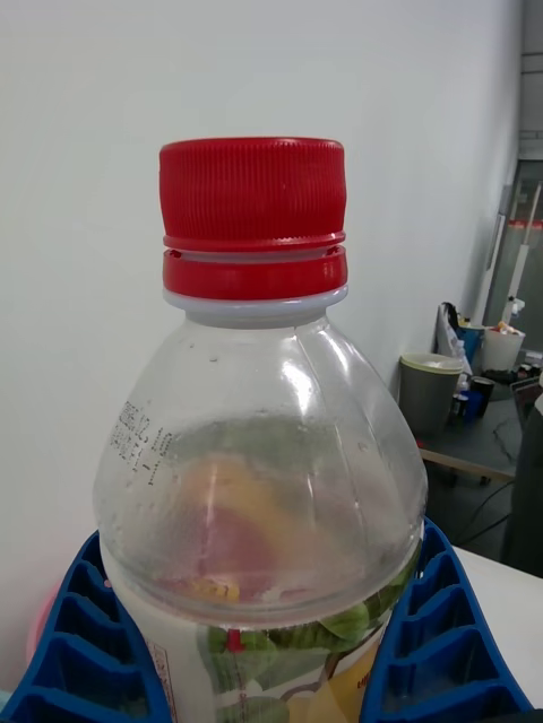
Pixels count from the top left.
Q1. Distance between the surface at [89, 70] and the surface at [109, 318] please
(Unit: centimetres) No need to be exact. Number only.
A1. 18

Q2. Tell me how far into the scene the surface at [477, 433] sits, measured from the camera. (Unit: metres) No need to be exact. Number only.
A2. 1.54

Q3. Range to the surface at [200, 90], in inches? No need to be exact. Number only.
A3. 16

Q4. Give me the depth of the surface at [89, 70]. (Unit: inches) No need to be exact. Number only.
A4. 12

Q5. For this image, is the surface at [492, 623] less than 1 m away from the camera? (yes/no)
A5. yes

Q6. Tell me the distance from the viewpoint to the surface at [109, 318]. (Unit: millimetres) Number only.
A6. 374

